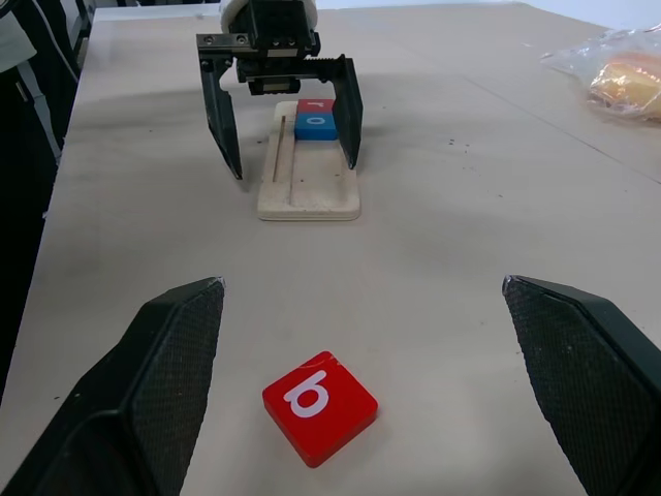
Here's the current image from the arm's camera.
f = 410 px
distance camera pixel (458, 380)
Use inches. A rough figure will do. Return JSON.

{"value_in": 6}

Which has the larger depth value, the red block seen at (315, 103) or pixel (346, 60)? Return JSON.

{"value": "red block seen at (315, 103)"}

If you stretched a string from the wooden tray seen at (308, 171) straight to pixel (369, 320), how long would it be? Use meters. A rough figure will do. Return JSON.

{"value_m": 0.13}

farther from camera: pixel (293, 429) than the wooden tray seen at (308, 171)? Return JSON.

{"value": false}

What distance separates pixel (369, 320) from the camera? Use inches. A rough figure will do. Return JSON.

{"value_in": 7}

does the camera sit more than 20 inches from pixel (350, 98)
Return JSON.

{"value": false}

